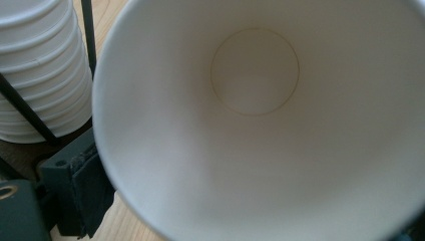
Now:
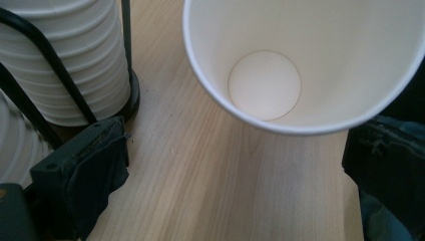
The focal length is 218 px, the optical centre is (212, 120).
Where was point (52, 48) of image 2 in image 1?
out of view
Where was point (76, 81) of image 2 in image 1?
[26, 97]
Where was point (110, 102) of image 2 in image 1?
[71, 117]
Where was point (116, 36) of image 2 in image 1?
[76, 48]
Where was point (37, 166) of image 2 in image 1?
on the gripper
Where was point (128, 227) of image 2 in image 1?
out of view
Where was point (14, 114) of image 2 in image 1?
out of view
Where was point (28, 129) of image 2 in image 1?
out of view
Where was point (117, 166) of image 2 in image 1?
on the gripper
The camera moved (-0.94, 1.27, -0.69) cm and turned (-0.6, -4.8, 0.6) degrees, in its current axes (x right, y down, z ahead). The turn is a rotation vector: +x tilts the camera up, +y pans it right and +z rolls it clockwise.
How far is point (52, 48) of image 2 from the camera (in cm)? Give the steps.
Match in image 1: out of view, so can't triangulate
Depth by eye ≈ 11.9 cm
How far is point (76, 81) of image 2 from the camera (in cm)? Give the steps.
Match in image 1: (26, 97)
Lens distortion: small
Without the rotation = (26, 97) rotated by (0.6, 4.8, -0.6) degrees = (55, 98)
Parallax in x = 55 - 76 = -21 px
Pixels from centre = 55 - 212 = -157 px
Depth = (focal length × move right - pixels from centre × move ahead) / parallax = (218 × (-0.94) - (-157) × (-0.69)) / (-21) = (-204.92 - 108.33) / (-21) = -313.25 / (-21) = 14.9 cm
